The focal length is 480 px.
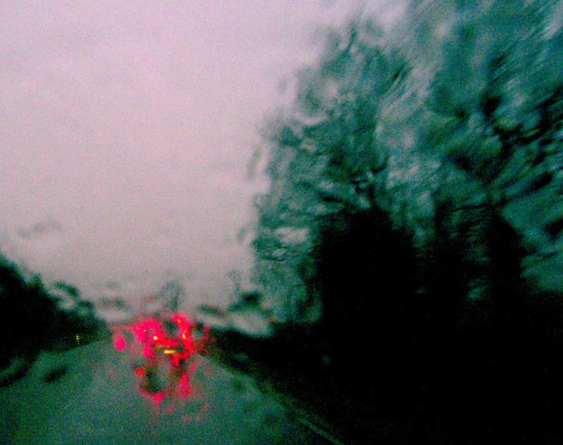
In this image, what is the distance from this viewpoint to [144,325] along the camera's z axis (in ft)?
143

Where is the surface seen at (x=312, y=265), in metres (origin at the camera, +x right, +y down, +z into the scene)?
(1.49, 2.25, 26.66)

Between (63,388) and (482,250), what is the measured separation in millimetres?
17275

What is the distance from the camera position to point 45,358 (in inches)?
818

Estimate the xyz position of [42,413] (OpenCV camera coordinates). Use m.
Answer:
(-4.04, 3.17, 7.24)

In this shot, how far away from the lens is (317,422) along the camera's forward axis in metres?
7.63

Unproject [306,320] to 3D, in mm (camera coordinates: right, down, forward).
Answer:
(1260, 5026, 26037)

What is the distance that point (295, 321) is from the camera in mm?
28915

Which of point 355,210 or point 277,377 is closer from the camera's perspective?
point 277,377

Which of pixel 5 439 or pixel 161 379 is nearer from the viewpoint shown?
pixel 5 439

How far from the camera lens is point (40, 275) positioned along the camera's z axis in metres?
46.5

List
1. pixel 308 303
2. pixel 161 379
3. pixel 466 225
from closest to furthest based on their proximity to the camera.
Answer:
1. pixel 161 379
2. pixel 466 225
3. pixel 308 303

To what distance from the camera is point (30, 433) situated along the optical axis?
5.80m

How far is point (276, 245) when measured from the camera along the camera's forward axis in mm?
27436

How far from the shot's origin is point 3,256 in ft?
102

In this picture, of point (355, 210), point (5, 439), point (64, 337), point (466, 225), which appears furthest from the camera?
point (64, 337)

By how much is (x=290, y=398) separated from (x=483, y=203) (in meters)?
15.8

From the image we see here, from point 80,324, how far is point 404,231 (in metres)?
26.8

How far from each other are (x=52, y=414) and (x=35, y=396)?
256cm

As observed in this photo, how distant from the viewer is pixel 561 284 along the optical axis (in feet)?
47.0

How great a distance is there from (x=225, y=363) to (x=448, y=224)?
1153 centimetres

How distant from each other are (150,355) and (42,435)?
39.7 feet

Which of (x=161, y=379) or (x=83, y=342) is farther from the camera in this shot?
(x=83, y=342)
